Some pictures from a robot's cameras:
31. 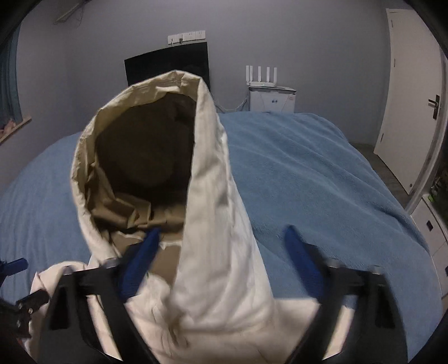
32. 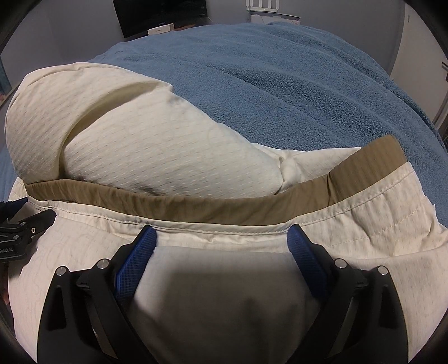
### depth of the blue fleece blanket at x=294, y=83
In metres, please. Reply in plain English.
0.162 m.

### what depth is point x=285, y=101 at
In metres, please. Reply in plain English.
Close to 0.154 m.

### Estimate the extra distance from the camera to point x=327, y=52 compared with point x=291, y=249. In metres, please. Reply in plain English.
Roughly 0.106 m.

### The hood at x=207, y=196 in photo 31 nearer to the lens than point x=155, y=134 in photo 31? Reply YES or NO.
YES

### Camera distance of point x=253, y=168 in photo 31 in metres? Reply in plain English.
Estimated at 0.379 m.

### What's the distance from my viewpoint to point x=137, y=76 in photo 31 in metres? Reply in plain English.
I'd say 1.137 m.

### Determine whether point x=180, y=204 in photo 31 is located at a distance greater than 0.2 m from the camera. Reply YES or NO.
YES

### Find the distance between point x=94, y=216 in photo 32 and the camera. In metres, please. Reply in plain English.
It's about 0.117 m away.

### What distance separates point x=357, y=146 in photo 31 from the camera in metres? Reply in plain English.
I'd estimate 1.571 m.

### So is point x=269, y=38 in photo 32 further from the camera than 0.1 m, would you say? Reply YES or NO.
YES

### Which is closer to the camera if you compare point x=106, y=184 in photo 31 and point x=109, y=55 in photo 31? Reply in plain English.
point x=106, y=184 in photo 31

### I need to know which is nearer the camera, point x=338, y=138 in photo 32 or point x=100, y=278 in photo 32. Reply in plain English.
Point x=100, y=278 in photo 32 is closer.

